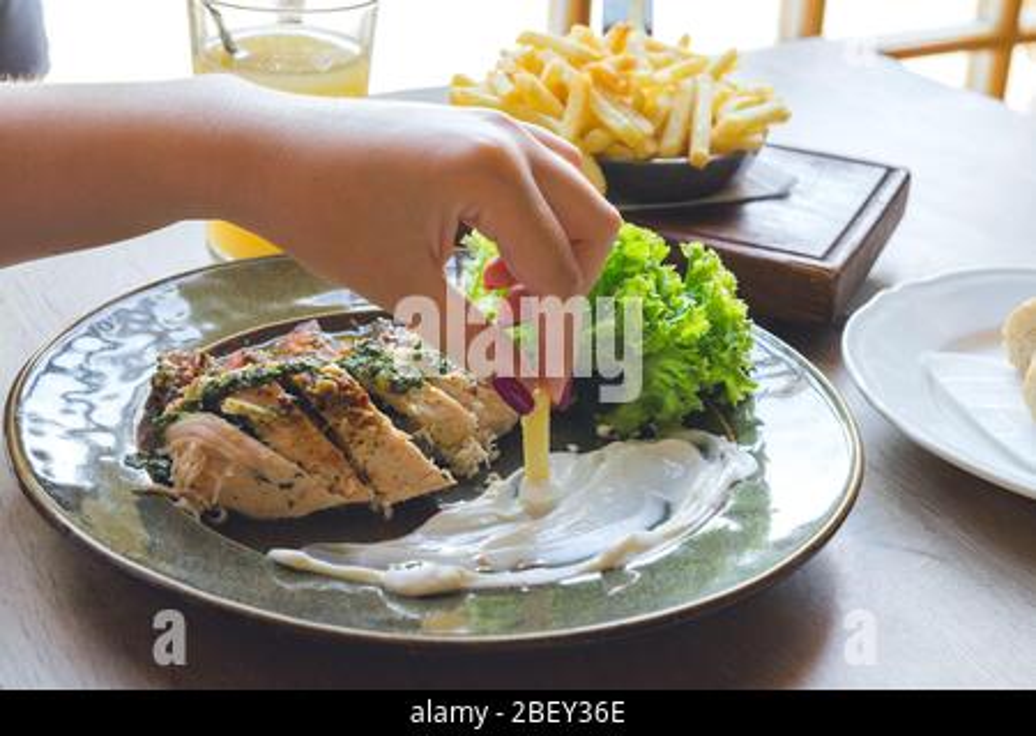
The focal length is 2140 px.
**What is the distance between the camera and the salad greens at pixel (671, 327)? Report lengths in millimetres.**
737 millimetres.

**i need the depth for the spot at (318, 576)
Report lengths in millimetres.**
626 millimetres.

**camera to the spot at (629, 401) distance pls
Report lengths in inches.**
29 inches.

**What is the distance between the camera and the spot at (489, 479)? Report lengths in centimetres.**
70 centimetres.

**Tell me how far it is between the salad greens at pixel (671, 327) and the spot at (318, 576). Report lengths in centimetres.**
17 centimetres.

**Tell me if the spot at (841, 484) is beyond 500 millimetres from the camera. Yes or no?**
Yes.

